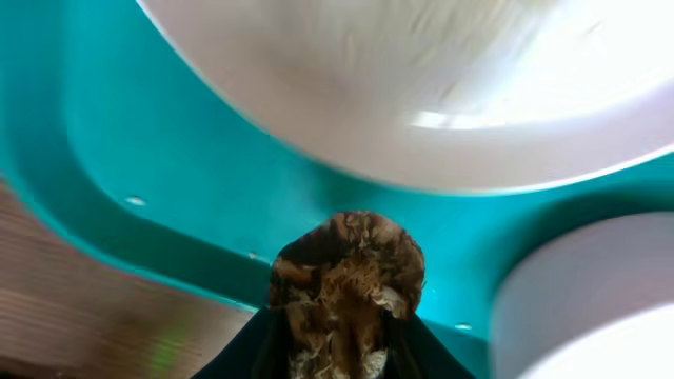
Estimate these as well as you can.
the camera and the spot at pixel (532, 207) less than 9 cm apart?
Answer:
no
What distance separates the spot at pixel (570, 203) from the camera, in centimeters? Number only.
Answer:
12
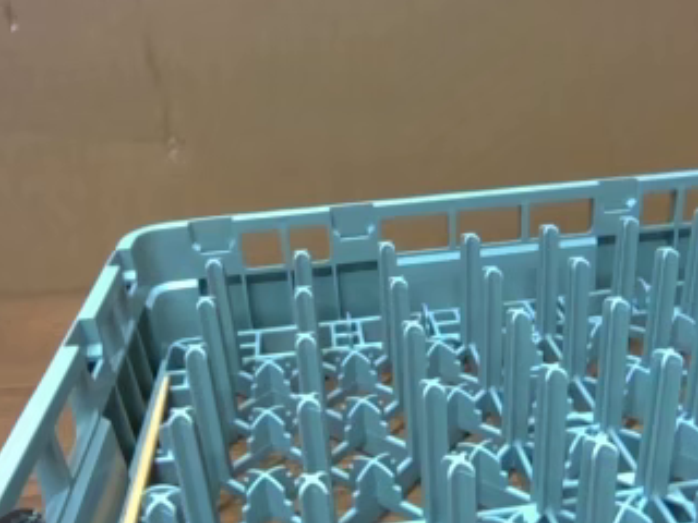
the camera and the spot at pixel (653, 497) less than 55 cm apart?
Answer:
yes
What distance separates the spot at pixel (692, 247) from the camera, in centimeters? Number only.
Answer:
43
